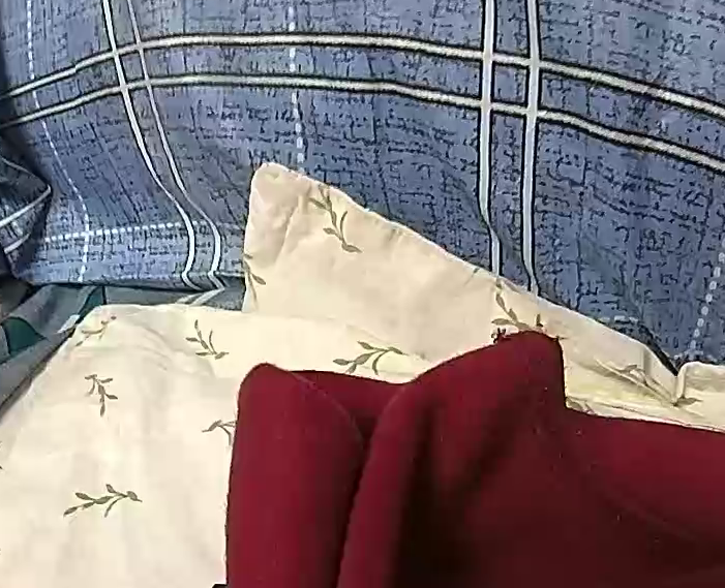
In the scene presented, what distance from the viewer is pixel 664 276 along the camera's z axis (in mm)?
201

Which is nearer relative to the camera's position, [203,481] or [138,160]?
[203,481]

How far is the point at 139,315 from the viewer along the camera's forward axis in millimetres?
278

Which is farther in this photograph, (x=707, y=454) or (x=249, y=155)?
(x=249, y=155)

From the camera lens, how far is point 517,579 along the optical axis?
0.394ft

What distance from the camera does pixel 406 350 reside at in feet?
0.716

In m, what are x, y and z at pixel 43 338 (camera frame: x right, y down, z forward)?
(-0.158, 0.017, 0.289)

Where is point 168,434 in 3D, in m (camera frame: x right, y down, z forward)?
(-0.070, 0.050, 0.217)

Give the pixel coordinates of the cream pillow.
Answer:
[76, 534]

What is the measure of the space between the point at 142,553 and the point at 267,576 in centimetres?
11.9

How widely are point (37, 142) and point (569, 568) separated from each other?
0.310m

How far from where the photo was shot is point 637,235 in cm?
19.7

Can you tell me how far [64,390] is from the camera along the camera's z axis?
0.819ft

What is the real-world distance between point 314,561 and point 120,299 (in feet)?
0.821

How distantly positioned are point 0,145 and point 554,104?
27.1cm

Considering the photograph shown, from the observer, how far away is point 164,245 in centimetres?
30.3

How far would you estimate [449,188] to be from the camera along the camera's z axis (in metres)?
0.225

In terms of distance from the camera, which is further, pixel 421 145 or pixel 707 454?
pixel 421 145

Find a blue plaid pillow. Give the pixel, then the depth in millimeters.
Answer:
(488, 41), 197 millimeters
